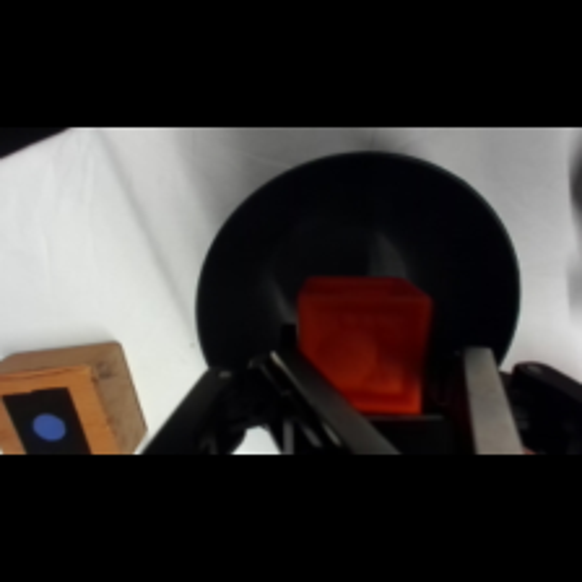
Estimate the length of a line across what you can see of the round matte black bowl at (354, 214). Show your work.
Actual size ≈ 15.8 cm
Edge pixels: (207, 263), (513, 254)
Size in the image = √((513 − 207)² + (263 − 254)²) = 306 px
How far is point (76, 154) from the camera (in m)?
0.21
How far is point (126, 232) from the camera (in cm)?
22.0
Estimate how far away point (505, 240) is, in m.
0.16
